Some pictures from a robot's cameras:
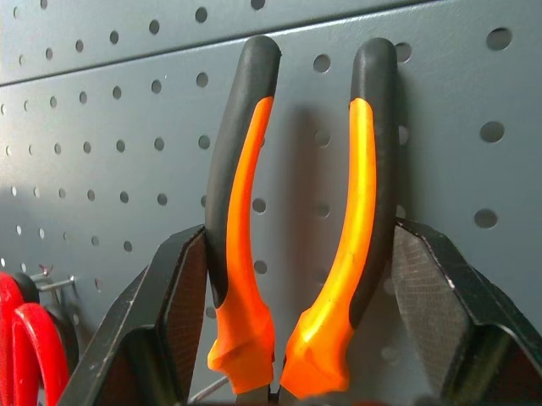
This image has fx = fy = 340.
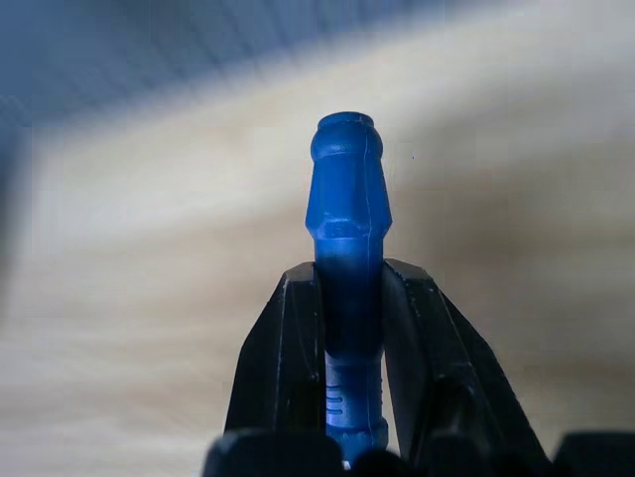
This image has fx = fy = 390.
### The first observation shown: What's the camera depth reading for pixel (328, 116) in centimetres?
11.2

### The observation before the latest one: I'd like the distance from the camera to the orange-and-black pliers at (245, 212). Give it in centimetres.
8.8

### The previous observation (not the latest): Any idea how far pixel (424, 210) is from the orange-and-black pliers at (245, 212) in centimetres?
5.5

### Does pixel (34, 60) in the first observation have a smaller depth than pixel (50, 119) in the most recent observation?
yes

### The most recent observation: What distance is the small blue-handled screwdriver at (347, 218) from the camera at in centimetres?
9.3

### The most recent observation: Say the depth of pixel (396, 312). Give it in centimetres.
8.5

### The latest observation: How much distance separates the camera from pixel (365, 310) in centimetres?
9.6

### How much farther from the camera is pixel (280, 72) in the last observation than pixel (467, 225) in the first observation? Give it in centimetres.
18.3

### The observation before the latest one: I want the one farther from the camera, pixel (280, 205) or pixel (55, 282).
pixel (55, 282)

